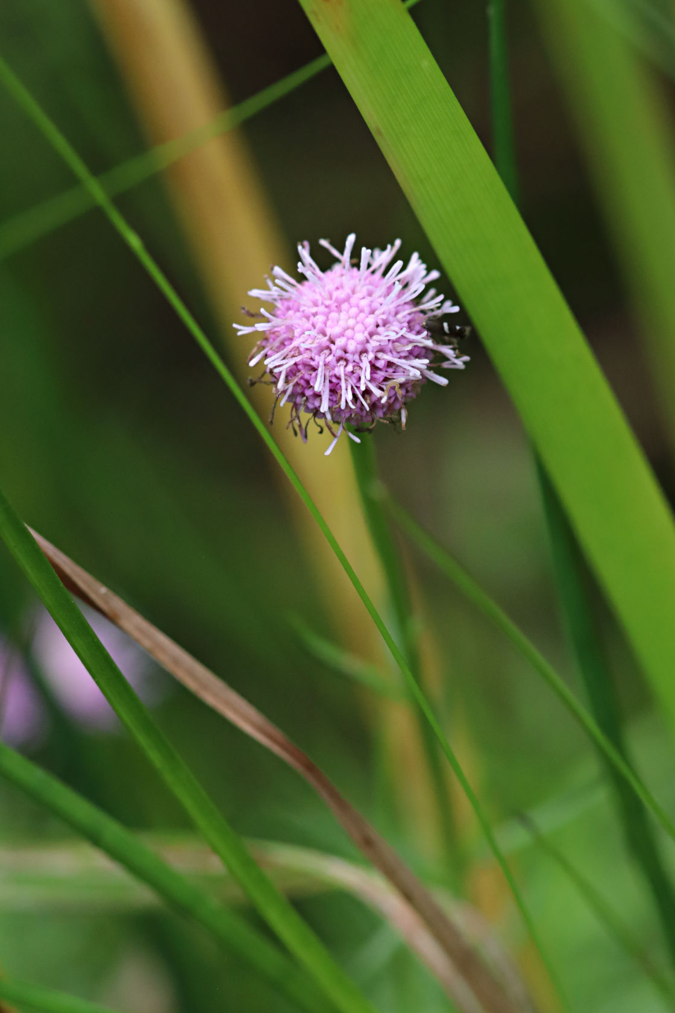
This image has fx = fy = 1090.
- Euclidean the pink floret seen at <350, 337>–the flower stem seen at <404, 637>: 1.5 in
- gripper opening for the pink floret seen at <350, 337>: 0.8 in
